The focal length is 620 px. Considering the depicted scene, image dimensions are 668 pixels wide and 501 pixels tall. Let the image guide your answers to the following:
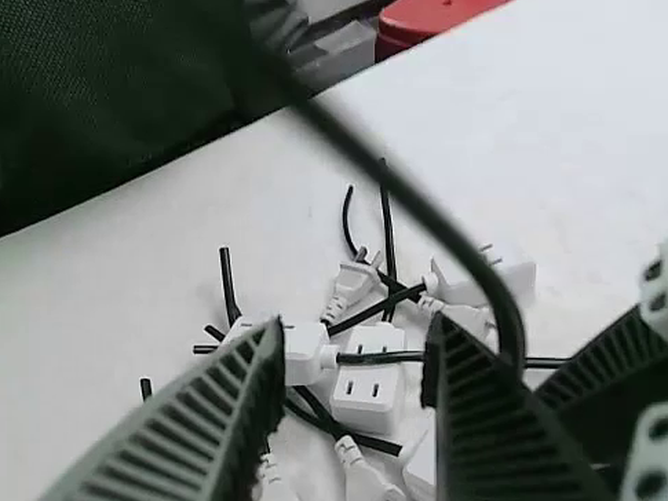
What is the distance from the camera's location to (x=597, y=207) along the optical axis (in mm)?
331

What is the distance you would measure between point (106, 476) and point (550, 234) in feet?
0.92

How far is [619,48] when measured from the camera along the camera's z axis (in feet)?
1.38

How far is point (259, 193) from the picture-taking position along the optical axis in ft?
1.25

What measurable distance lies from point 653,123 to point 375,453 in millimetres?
250

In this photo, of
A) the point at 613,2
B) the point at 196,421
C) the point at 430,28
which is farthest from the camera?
the point at 430,28

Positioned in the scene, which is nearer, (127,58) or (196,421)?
(196,421)

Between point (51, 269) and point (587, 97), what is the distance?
0.34 metres

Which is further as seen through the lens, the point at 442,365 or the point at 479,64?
the point at 479,64

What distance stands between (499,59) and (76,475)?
16.28 inches

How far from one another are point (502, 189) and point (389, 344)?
0.12m

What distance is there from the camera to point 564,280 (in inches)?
11.96

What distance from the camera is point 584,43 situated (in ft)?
1.41

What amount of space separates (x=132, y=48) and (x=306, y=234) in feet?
0.74

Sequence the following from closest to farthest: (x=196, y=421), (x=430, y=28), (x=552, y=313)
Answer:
(x=196, y=421) → (x=552, y=313) → (x=430, y=28)

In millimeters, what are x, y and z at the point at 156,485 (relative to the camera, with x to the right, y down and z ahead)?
(-23, 31, 84)

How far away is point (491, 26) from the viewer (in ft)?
1.52

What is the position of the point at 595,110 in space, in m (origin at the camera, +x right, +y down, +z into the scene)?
(0.157, -0.084, 0.382)

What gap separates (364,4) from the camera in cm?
182.3

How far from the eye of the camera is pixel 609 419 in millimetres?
137

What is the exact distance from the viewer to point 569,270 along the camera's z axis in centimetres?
30.7

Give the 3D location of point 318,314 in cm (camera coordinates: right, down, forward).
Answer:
(-0.7, 3.1, 30.9)

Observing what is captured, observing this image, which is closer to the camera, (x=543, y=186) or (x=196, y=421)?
(x=196, y=421)
